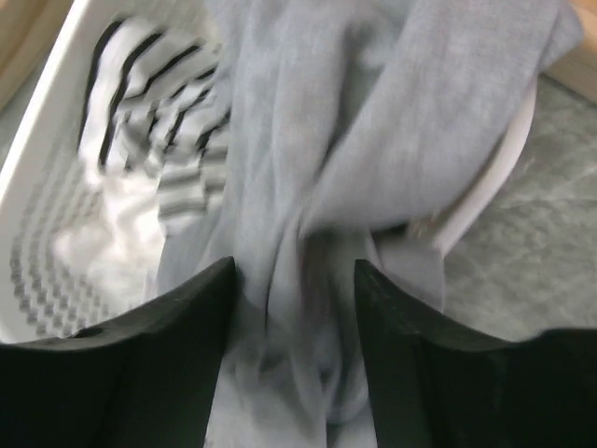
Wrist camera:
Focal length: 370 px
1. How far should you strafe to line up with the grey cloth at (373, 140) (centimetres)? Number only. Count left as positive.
-2.7
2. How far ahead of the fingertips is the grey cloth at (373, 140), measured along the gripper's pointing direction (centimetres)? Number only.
1.4
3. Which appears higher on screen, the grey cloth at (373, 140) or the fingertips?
the grey cloth at (373, 140)
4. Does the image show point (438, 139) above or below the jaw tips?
above
